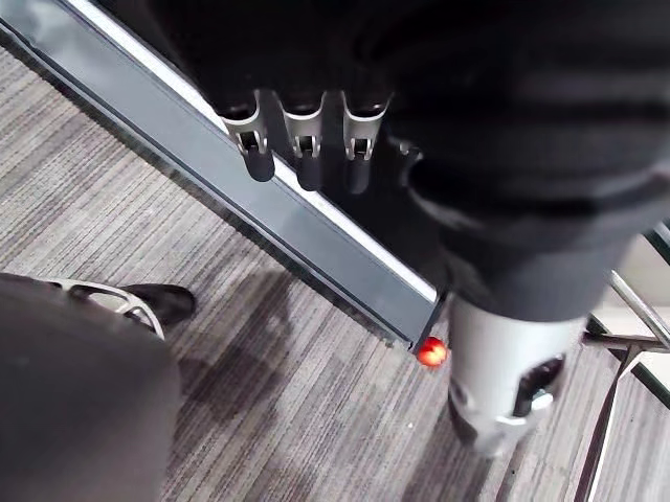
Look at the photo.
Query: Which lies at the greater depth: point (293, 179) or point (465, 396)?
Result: point (293, 179)
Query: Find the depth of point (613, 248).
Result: 6.1cm
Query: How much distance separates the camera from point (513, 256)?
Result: 6.6cm
